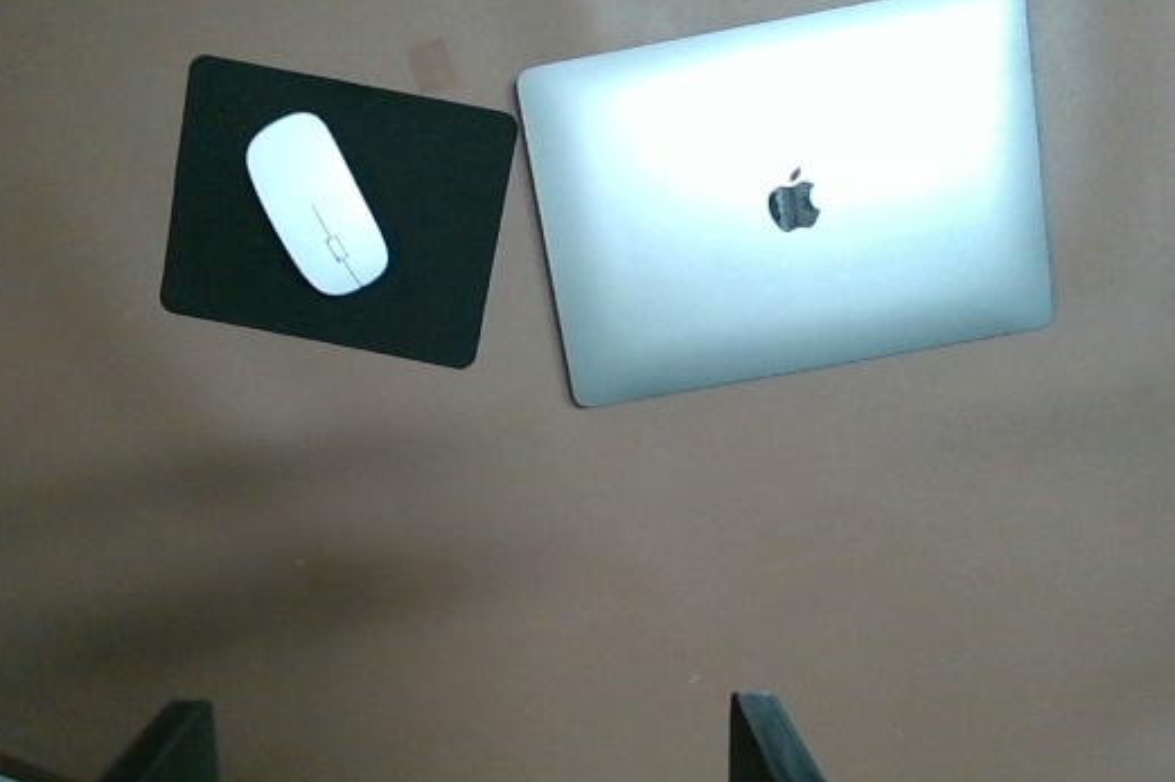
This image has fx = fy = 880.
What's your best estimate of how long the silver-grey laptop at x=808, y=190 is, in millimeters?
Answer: approx. 299mm
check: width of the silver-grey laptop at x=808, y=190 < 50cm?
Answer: yep
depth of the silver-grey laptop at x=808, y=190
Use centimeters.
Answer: approx. 52.8cm
